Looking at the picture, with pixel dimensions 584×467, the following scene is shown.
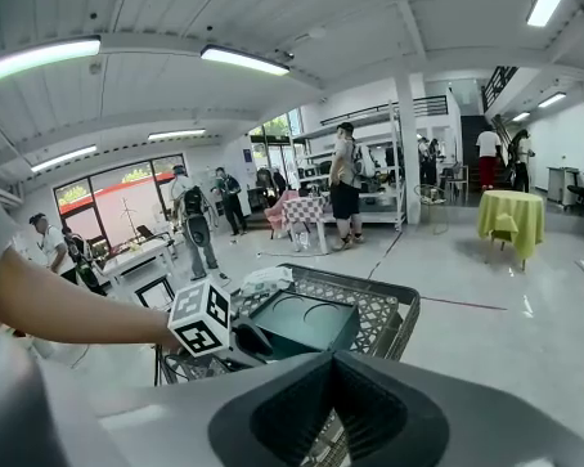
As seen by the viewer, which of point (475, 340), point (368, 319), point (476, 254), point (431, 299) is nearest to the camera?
point (368, 319)

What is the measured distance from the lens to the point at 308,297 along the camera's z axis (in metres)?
0.53

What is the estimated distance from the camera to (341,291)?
636 millimetres

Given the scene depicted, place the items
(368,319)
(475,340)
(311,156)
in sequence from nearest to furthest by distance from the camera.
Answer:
1. (368,319)
2. (475,340)
3. (311,156)

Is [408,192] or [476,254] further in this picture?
[408,192]

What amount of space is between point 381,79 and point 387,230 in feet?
8.43

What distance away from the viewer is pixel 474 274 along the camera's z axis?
1283 mm

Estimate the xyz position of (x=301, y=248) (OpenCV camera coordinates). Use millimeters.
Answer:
(141, 232, 2940)

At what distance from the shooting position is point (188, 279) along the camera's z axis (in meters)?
2.93

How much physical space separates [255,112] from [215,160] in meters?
1.84

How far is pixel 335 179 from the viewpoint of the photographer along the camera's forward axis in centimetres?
232.1

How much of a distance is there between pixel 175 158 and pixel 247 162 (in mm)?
1928

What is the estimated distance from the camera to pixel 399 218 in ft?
8.84

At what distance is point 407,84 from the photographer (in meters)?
2.35

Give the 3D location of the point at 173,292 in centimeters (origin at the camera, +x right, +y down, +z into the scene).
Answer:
(-130.6, 59.9, 195.5)

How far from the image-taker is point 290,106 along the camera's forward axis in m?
3.68

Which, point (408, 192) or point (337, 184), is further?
point (408, 192)

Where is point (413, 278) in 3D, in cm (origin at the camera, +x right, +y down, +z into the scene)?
(112.5, 41.0, 154.2)

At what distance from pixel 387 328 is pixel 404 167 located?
3.14 meters

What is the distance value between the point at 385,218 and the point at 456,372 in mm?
2622

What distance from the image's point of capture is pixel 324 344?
0.37 m

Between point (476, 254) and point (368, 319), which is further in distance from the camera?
point (476, 254)

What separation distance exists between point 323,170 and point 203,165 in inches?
136.81
